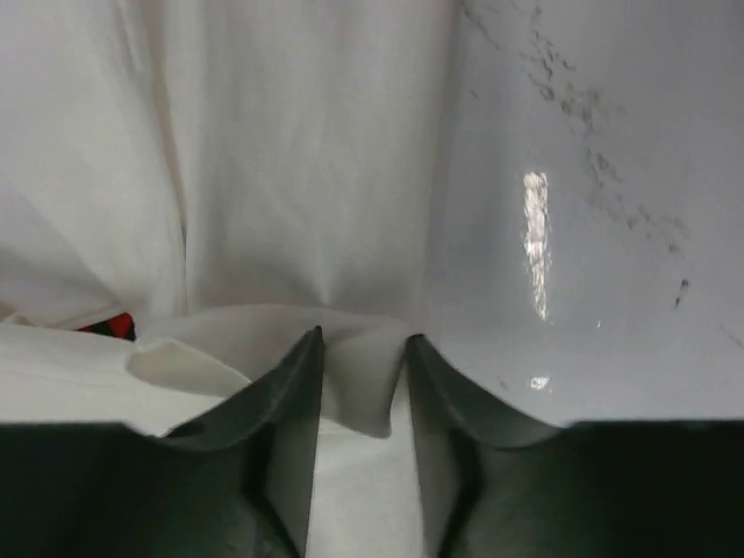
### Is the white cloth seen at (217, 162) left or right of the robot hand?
Left

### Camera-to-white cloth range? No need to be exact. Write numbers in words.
Fourteen centimetres

